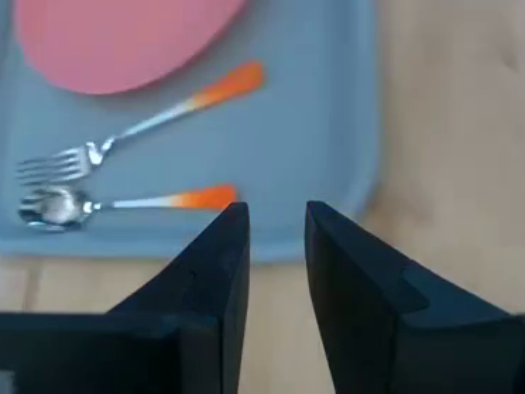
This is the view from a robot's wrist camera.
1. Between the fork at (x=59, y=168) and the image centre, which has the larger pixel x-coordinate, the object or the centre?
the centre
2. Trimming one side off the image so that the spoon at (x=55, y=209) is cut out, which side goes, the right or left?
left
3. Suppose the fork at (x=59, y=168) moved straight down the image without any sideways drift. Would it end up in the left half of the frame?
yes
